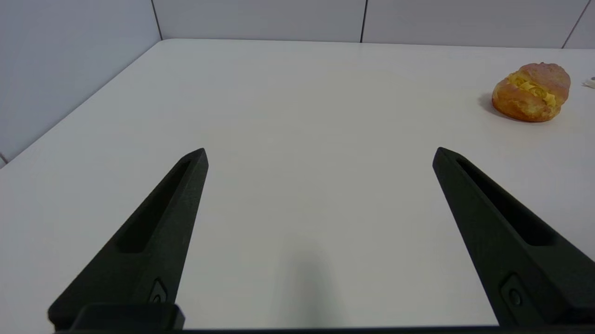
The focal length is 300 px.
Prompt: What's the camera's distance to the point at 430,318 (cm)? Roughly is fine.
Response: Depth: 18 cm.

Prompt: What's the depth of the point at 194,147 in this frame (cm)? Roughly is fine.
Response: Estimated at 32 cm.

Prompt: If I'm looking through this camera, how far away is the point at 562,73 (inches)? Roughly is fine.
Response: It's 15 in away.

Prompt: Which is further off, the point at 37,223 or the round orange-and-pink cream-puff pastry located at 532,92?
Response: The round orange-and-pink cream-puff pastry located at 532,92, it's more distant.

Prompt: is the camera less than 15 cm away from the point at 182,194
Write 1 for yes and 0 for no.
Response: 1

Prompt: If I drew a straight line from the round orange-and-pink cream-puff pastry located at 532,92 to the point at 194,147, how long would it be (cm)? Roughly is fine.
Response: The distance is about 40 cm.

